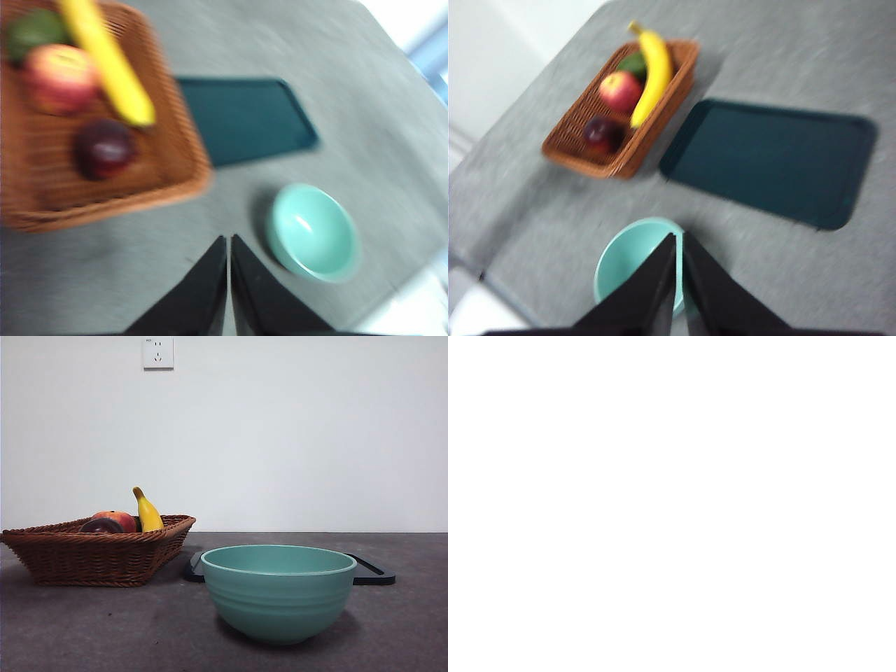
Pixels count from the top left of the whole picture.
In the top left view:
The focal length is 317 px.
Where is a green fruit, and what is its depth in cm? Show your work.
Position in the image: (36, 31)
Opposite edges: (6, 46), (62, 22)
Size in the image = √((62 - 6)² + (46 - 22)²) = 61 px
Physical size ≈ 6.5 cm
Depth = focal length × physical size / size in the image = 317 × 6.5 / 61 = 33.8 cm
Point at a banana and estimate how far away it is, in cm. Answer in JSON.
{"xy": [105, 59], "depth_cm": 37.9}
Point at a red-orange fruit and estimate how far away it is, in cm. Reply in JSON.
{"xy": [59, 78], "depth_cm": 31.5}
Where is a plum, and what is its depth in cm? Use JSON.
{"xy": [107, 148], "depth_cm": 30.4}
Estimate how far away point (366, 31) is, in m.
0.954
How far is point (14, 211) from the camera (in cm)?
24.8
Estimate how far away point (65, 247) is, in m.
0.309
